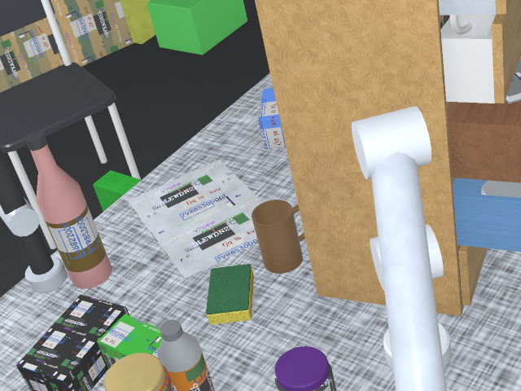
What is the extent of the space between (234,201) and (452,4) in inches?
28.90

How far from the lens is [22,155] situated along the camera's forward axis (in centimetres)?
370.3

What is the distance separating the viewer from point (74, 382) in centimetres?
127.5

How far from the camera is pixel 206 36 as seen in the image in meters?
4.126

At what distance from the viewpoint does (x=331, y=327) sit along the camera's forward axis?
1.320 metres

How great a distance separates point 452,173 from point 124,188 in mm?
1768

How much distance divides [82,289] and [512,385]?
0.754 m

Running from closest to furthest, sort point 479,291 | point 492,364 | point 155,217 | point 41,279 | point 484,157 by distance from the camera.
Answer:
1. point 484,157
2. point 492,364
3. point 479,291
4. point 41,279
5. point 155,217

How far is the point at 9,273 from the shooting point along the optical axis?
304.0 cm

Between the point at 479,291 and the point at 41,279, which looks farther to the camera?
the point at 41,279

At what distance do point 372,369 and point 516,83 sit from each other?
0.479m

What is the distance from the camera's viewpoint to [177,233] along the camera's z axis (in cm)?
159.0

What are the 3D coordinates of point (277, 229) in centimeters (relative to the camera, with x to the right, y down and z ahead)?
(2.7, 5.5, 138.7)

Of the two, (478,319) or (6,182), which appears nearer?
(478,319)

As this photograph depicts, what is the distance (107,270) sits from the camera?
1.519 m

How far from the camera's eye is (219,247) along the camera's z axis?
5.030 ft

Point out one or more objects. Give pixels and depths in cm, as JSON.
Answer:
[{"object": "box", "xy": [72, 348], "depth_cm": 130.4}, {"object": "sponge", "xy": [230, 294], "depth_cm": 138.2}]

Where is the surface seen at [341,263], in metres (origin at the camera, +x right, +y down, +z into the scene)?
(0.126, 0.105, 1.316)
